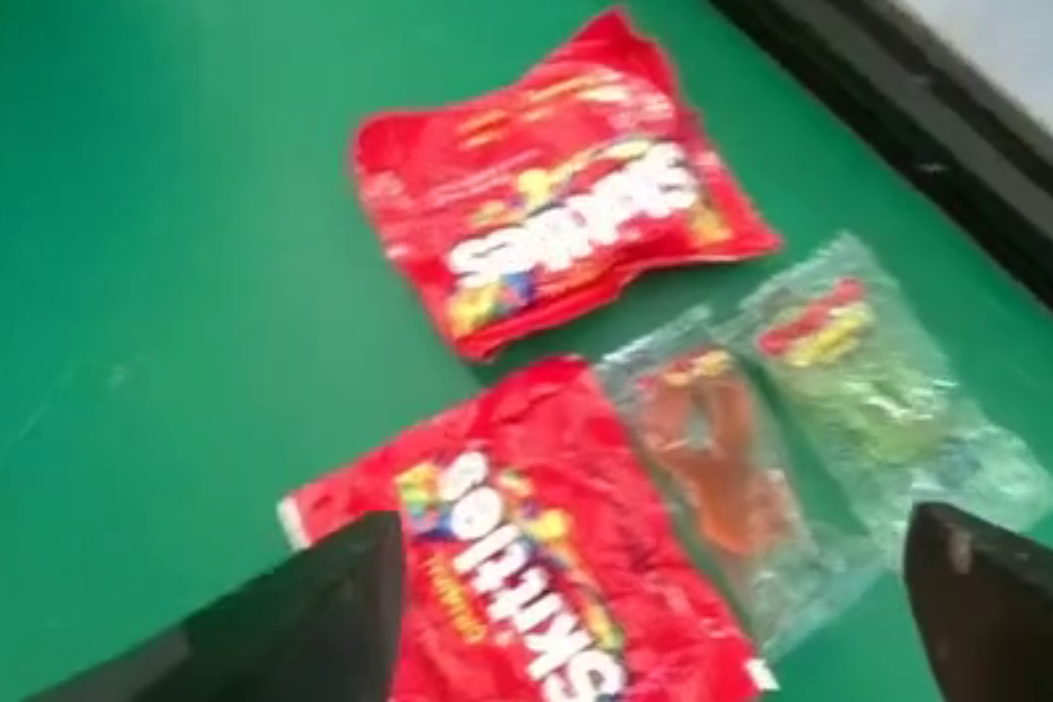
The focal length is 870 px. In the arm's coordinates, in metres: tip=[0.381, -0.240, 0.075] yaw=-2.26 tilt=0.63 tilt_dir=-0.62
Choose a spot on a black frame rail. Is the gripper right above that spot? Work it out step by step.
Black frame rail: at (998, 190)
Going straight down, the gripper lands at: (639, 597)
Gap right in the picture ≈ 0.078 m
Gap up in the picture ≈ 0.084 m
Picture right, in the arm's axes = (cos(yaw), sin(yaw)) = (cos(-2.26), sin(-2.26)) = (-0.636, -0.772)
Picture up, in the arm's axes = (-sin(yaw), cos(yaw)) = (0.772, -0.636)
Move = gap right × picture right + gap up × picture up = 0.078 × (-0.636, -0.772) + 0.084 × (0.772, -0.636) = (0.015, -0.114) m
New position = tip + move = (0.381, -0.240) + (0.015, -0.114) = (0.396, -0.354) m
Length of the move = √(0.015² + (-0.114)²) = 0.115 m
Lined up (within 0.02 m)? 0.115 ≥ 0.02, so no
